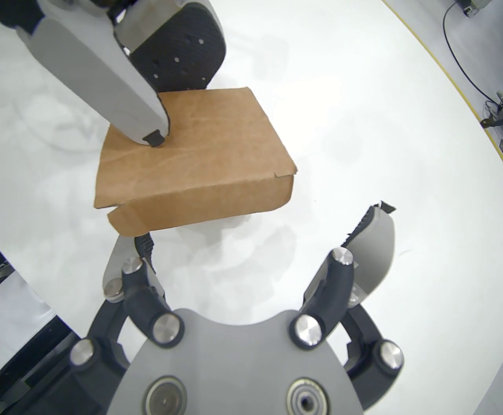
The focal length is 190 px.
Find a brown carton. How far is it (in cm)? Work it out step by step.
Location: (222, 162)
Edge pixels: (97, 174), (279, 139)
Span in the image = sqrt((279 - 97)**2 + (174 - 139)**2) = 185 px
Physical span ~ 8.3 cm
Distance from the camera = focal length * physical span / span in the image = 190 * 8.3 / 185 = 8.5 cm
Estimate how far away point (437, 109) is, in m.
0.261
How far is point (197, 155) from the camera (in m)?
0.086
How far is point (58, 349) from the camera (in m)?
0.425
